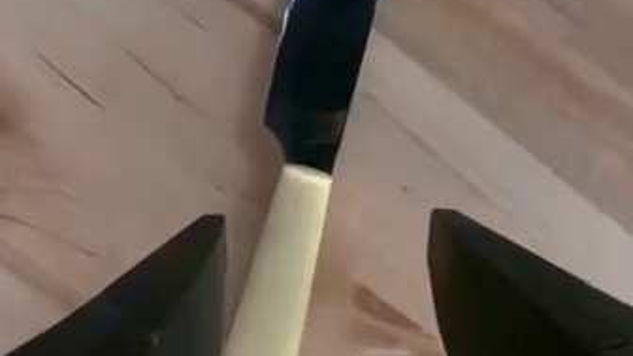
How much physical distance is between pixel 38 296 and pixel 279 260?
0.196 feet

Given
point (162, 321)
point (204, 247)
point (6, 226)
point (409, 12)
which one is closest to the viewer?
point (162, 321)

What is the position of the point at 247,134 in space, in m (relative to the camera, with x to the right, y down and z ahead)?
(-0.014, -0.009, 0.123)

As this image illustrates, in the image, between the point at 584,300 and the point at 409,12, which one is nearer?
the point at 584,300

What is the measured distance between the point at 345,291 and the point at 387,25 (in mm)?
57

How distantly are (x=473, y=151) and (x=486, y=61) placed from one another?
18 mm

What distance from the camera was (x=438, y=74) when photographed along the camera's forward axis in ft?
0.383

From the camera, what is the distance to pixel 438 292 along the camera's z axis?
10.1 centimetres

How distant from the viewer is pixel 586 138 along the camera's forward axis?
0.396 ft

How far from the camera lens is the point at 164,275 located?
0.079m

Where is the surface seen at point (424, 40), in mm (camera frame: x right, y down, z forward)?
(20, -26, 114)

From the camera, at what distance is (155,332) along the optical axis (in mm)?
64

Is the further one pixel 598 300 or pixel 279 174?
pixel 279 174

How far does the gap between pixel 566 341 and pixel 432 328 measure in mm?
74

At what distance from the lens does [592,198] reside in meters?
0.125

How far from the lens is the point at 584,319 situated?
2.71 inches

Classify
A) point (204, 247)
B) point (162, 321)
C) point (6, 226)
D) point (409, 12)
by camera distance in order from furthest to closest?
point (6, 226), point (409, 12), point (204, 247), point (162, 321)

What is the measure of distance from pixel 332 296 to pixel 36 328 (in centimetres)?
7.1

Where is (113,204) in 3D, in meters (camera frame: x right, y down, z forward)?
(-0.044, 0.006, 0.130)

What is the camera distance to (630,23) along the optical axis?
11.2 centimetres

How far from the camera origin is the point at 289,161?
0.121 m

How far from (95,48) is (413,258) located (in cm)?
7.8

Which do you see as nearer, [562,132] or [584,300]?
[584,300]
